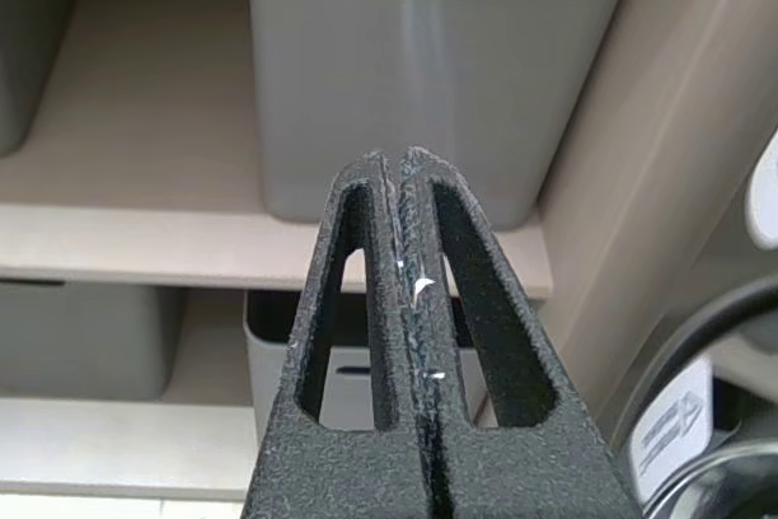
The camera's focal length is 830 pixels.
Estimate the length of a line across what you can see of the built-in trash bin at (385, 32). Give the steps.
Actual size ≈ 23.1 cm
Edge pixels: (253, 24), (597, 47)
Apparent size = sqrt((597 - 253)^2 + (47 - 24)^2) = 345 px
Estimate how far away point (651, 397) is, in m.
0.498
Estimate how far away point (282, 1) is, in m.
0.531
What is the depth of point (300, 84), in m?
0.586
